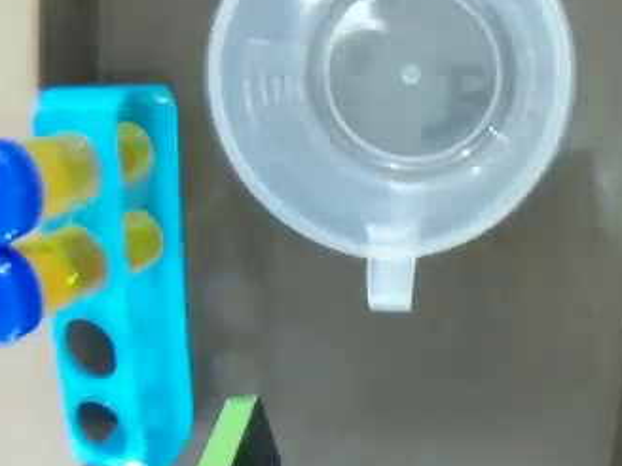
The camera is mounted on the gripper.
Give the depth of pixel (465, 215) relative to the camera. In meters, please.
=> approximately 0.186m
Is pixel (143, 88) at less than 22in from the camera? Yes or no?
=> yes
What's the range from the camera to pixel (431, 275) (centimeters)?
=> approximately 30.1cm
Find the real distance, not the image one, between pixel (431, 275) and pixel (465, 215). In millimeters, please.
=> approximately 118mm
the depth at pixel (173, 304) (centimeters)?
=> approximately 31.3cm
